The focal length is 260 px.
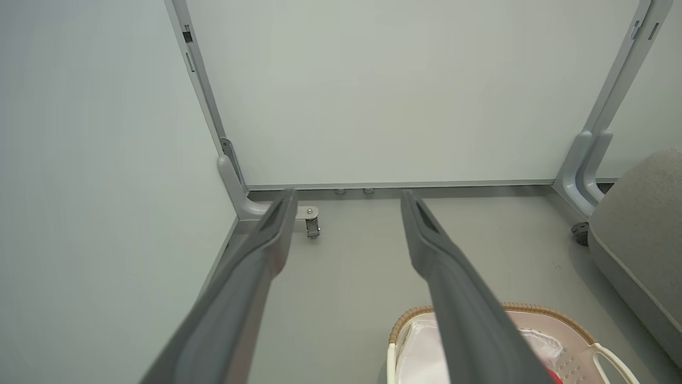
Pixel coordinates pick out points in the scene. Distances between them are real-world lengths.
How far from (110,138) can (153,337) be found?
29.2 cm

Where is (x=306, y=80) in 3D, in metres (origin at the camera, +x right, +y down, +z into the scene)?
(-0.081, -0.234, 0.593)

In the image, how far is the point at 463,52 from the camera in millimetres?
557

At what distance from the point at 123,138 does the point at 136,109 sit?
48mm

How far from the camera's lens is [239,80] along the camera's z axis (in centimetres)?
59.2

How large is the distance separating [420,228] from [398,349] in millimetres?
368

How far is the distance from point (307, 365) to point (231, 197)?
39.4 cm

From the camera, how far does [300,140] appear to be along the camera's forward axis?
2.240 feet

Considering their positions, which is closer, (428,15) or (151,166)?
(151,166)

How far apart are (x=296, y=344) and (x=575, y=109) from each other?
84.5 cm

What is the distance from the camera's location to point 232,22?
521 mm

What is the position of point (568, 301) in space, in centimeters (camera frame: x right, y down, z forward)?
(48.6, 25.5, 53.9)

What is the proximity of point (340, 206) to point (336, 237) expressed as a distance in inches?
4.91

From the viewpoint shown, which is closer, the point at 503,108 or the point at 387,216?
the point at 503,108

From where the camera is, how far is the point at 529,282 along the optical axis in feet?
1.900

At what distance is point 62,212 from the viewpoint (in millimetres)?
250

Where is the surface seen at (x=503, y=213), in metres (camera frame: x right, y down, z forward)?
(0.475, 0.090, 0.761)

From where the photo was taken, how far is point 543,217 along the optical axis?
742mm

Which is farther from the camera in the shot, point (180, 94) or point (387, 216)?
point (387, 216)

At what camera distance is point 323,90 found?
0.606m

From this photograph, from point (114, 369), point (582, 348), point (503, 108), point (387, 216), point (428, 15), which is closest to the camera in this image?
point (114, 369)

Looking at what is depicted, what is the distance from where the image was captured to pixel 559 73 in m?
0.582

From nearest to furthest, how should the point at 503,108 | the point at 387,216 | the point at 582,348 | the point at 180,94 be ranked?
the point at 582,348, the point at 180,94, the point at 503,108, the point at 387,216
